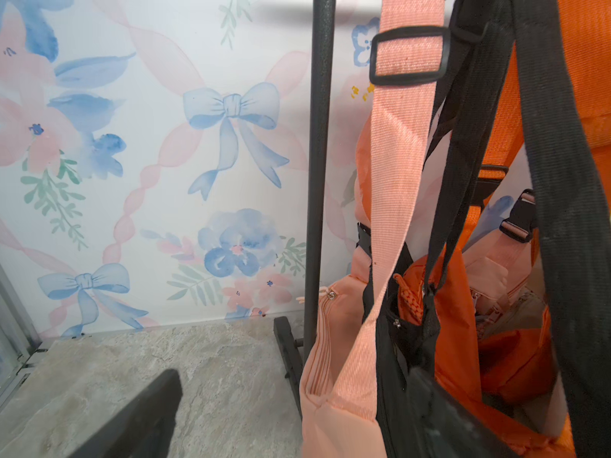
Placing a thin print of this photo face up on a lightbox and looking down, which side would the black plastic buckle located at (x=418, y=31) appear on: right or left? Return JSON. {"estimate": "right"}
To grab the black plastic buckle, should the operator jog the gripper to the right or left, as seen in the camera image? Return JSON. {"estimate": "right"}
